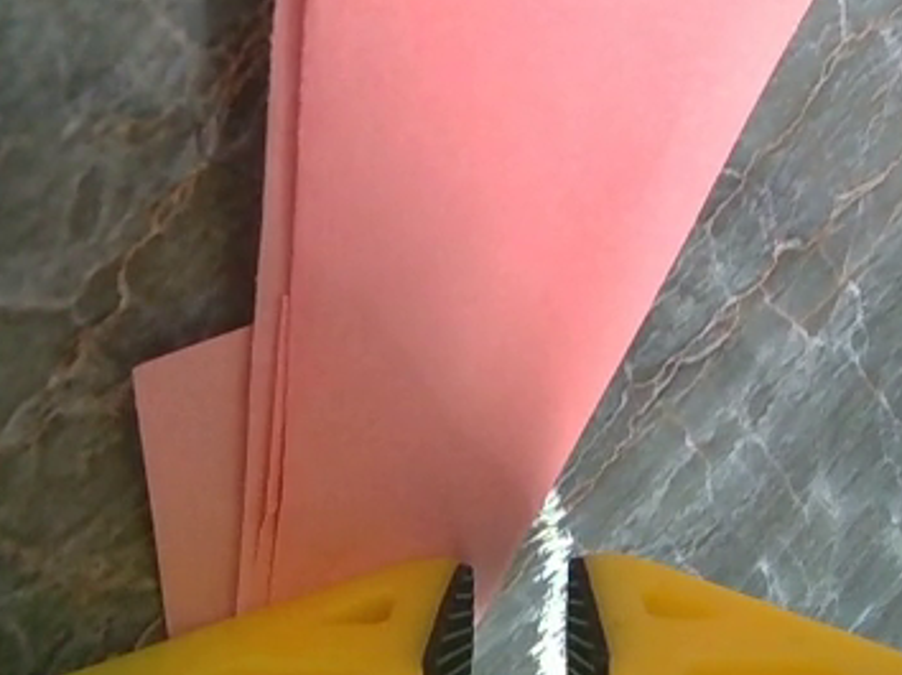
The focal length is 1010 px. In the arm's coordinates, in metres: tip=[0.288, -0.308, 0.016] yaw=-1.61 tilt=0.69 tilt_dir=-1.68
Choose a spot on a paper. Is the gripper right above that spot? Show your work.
Paper: pixel (566, 72)
Where the gripper would land: (497, 582)
Gap right in the picture: about 0.007 m
Gap up in the picture: about 0.049 m
Picture right, in the arm's axes = (cos(yaw), sin(yaw)) = (cos(-1.61), sin(-1.61)) = (-0.039, -0.999)
Picture up, in the arm's axes = (-sin(yaw), cos(yaw)) = (0.999, -0.039)
Move = gap right * picture right + gap up * picture up = 0.007 * (-0.039, -0.999) + 0.049 * (0.999, -0.039) = (0.049, -0.009) m
Goal = tip + move = (0.288, -0.308) + (0.049, -0.009) = (0.337, -0.317) m
Length of the move = sqrt(0.049^2 + (-0.009)^2) = 0.050 m
Lined up (within 0.02 m)? 0.050 >= 0.02, so no
